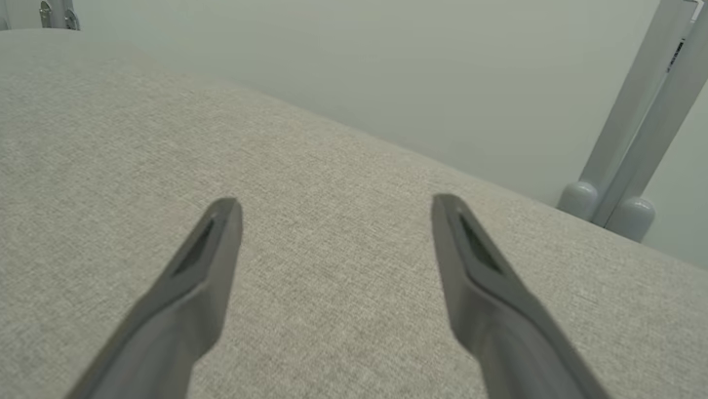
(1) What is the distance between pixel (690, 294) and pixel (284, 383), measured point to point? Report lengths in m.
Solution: 0.215 m
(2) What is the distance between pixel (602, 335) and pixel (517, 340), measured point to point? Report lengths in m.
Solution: 0.166 m
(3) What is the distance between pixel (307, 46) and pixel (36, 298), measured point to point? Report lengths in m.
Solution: 0.537 m
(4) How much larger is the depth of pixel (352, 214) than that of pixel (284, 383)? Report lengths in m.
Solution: 0.089 m
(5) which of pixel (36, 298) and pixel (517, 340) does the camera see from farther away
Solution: Pixel (36, 298)
